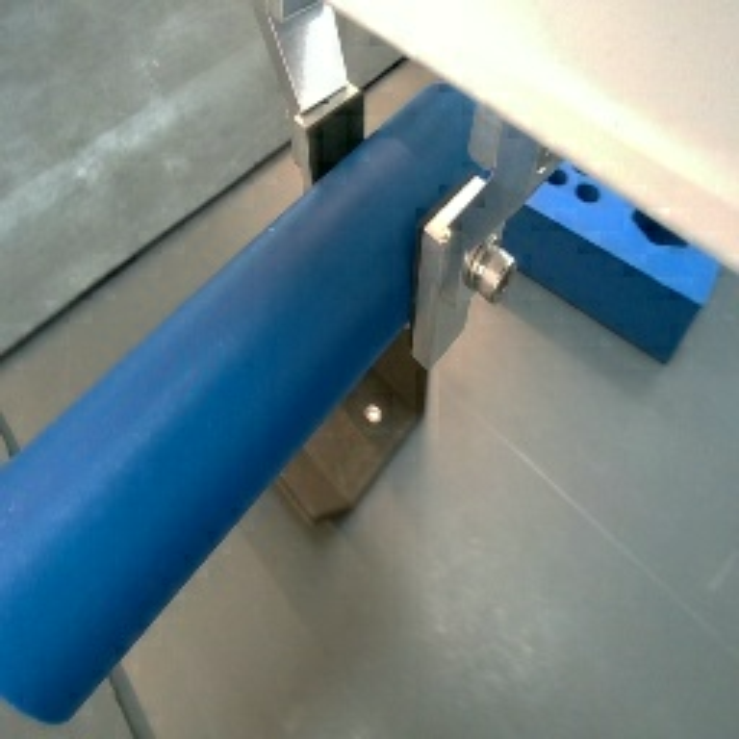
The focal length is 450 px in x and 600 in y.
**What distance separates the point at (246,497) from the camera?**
4.1 inches

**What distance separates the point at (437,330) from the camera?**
4.7 inches

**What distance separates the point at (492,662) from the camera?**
9.8 inches

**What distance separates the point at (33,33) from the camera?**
14.8 inches

